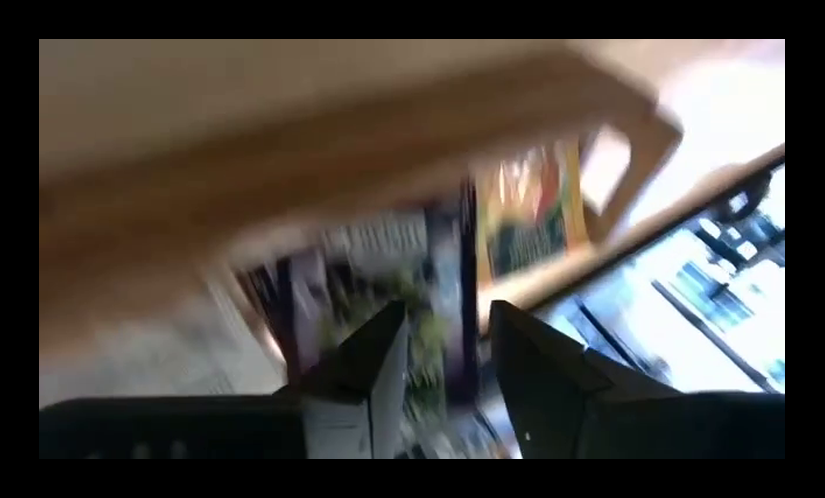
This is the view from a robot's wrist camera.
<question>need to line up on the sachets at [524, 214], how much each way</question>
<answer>3.4 centimeters to the right, 1.2 centimeters up</answer>
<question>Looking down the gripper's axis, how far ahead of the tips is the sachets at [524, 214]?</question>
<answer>around 6.4 centimeters</answer>
